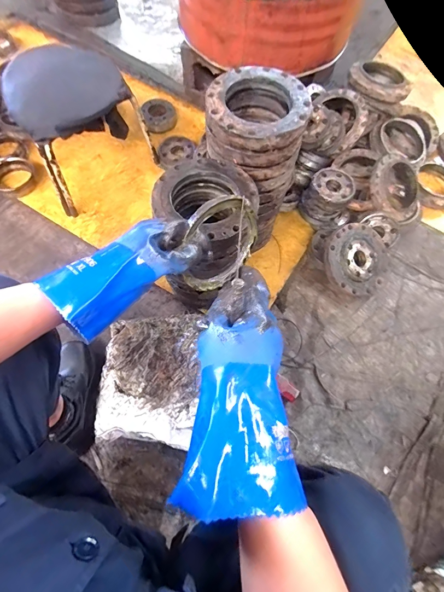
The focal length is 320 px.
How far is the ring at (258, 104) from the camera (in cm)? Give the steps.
Opposite edges: (205, 108), (312, 108)
Physical size ≈ 20.7 cm
Size in pixels = 312 - 205 = 107 px
Distance from the camera = focal length · physical size / size in pixels = 320 · 20.7 / 107 = 61.9 cm
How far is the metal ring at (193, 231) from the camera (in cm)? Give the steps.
Opposite edges: (219, 196), (219, 289)
Physical size ≈ 14.5 cm
Size in pixels = 289 - 196 = 93 px
Distance from the camera = focal length · physical size / size in pixels = 320 · 14.5 / 93 = 49.9 cm
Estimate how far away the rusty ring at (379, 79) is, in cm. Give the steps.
Opposite edges: (349, 70), (410, 92)
Physical size ≈ 20.0 cm
Size in pixels = √((410 - 349)² + (92 - 70)²) = 65 px
Distance from the camera = focal length · physical size / size in pixels = 320 · 20.0 / 65 = 98.5 cm
